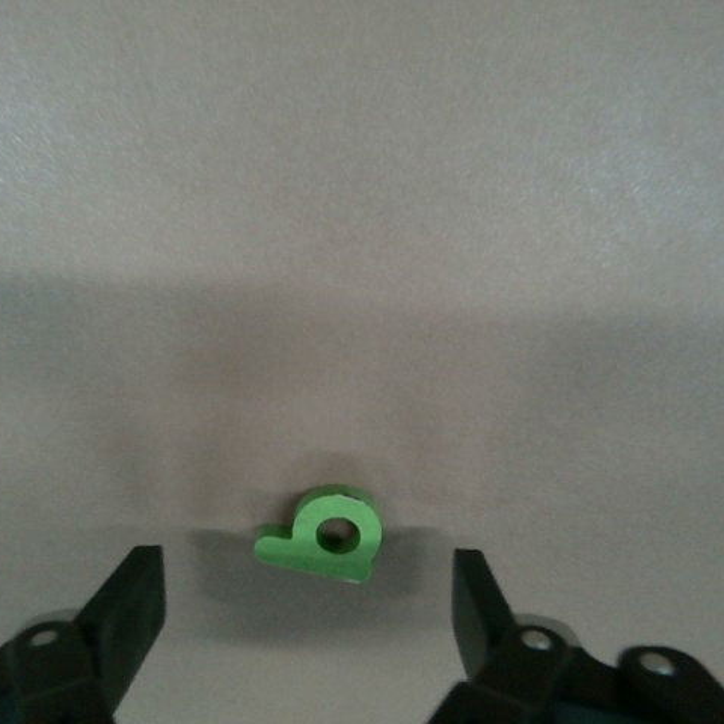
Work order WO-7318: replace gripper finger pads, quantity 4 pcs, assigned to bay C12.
sideways and vertical correction to aim the gripper at the small bright-green lowercase letter at (326,537), in inches?
right by 0.2 inches; up by 0.6 inches
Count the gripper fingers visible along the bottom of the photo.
There are two gripper fingers visible.
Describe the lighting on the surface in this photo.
The lighting is dim and uneven, with soft shadows across the surface.
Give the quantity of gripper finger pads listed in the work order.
The work order lists 4 pcs of gripper finger pads.
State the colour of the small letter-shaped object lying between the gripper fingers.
The letter-shaped object is green.
